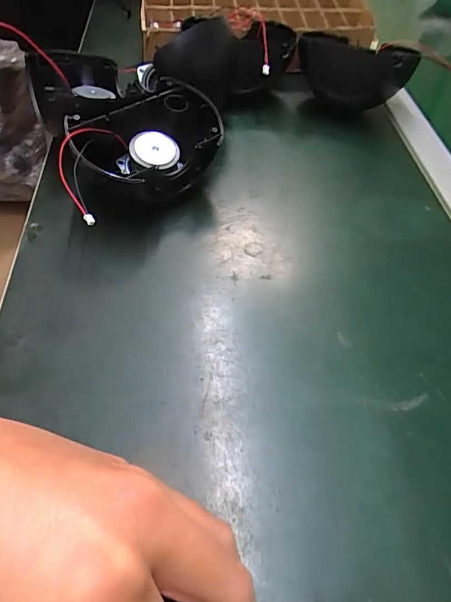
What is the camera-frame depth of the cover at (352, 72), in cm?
47.7
